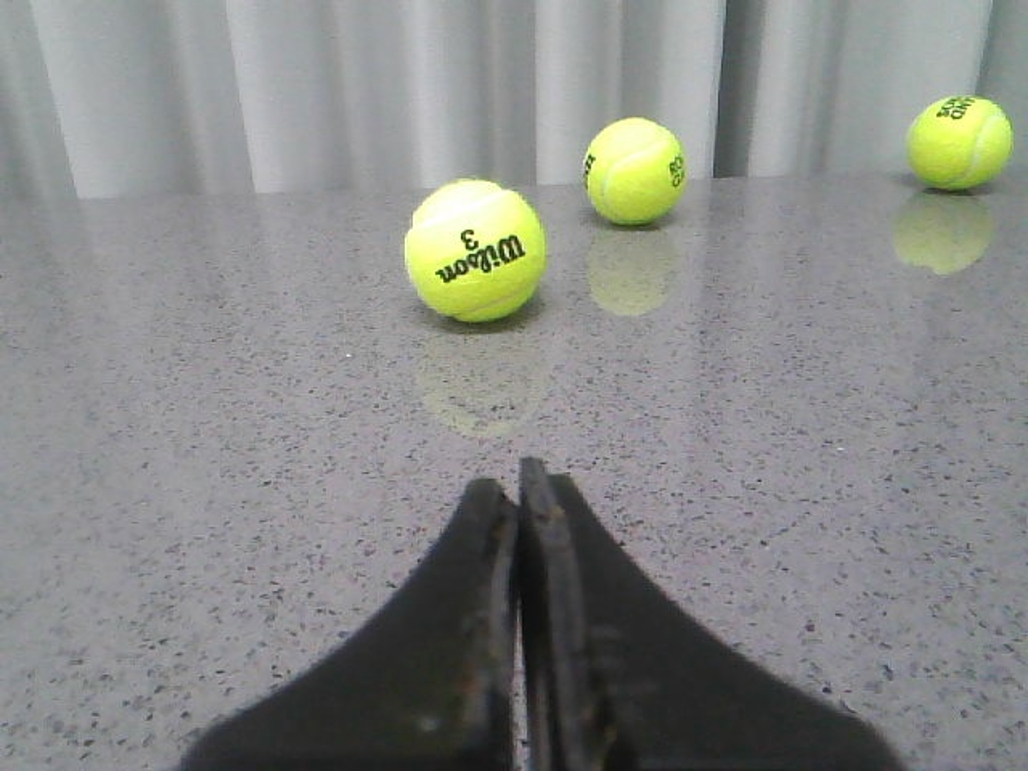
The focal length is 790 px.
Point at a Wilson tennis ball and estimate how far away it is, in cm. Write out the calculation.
Position in the image: (476, 240)
Opposite edges: (475, 180), (475, 322)
Size in the image = 322 - 180 = 142 px
Actual size ≈ 6.8 cm
Distance = focal length · actual size / size in the image = 790 · 6.8 / 142 = 37.8 cm
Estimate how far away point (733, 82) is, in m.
0.643
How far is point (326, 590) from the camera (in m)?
0.224
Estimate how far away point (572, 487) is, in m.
0.116
